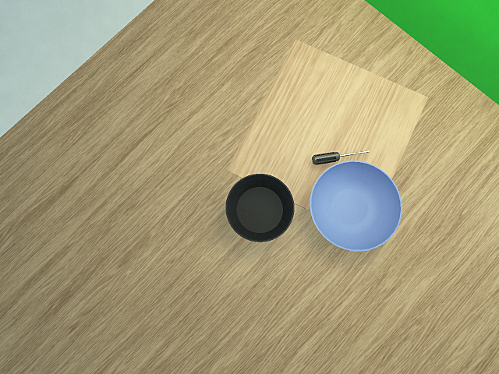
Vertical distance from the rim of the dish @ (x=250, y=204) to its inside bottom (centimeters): 5.2
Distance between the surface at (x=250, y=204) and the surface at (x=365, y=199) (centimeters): 25.7
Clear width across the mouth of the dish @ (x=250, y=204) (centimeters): 13.8
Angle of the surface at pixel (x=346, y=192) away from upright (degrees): 89
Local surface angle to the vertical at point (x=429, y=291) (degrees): 90
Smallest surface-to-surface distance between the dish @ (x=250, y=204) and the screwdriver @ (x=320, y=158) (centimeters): 9.4
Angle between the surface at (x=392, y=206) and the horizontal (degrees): 54
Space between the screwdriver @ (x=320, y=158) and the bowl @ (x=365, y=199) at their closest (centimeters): 2.5
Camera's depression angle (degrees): 80
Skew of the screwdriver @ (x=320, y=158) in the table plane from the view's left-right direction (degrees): 9
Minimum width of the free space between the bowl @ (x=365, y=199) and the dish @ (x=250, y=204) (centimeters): 3.4
